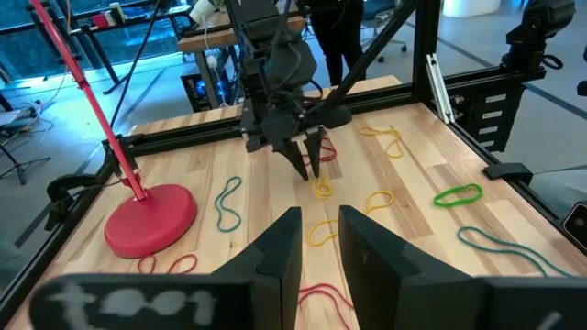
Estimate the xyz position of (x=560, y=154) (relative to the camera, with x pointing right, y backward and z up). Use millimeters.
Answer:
(1642, -1817, 83)

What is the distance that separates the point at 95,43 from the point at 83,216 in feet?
14.621

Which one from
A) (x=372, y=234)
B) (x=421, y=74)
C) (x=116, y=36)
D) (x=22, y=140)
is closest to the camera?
(x=372, y=234)

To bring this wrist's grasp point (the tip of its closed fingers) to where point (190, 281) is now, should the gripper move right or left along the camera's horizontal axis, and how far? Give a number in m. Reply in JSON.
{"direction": "left", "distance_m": 0.023}

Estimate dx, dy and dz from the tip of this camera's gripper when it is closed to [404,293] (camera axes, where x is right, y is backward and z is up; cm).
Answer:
(1.1, 5.2, -0.5)

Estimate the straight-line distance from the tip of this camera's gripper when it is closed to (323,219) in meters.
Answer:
0.346

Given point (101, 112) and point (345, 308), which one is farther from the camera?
point (101, 112)

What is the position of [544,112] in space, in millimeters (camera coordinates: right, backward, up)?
(1874, -2211, 419)

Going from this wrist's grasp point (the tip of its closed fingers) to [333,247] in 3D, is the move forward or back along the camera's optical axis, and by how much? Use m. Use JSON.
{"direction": "forward", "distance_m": 0.294}

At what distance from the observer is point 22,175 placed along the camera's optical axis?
2.504 meters

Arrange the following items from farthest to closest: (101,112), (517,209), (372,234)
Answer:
(101,112), (517,209), (372,234)

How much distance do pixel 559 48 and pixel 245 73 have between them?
12.953ft

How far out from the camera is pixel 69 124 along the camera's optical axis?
337.5 cm

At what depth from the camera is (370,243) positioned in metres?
0.074

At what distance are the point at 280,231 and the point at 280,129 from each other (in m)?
0.378

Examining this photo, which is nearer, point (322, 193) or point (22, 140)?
point (322, 193)

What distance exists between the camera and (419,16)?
586 mm

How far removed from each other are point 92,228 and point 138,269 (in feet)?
0.539

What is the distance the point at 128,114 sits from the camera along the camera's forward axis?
10.612ft

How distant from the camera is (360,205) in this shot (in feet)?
1.507

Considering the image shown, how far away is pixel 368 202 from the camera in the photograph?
1.515ft

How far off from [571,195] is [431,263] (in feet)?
1.653

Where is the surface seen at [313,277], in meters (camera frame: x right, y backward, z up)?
(0.022, -0.373, -0.138)

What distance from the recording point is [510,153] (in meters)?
1.906

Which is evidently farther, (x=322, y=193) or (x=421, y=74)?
(x=421, y=74)

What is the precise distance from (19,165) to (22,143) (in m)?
0.755

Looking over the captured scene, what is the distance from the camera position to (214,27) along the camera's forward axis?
192.2 cm
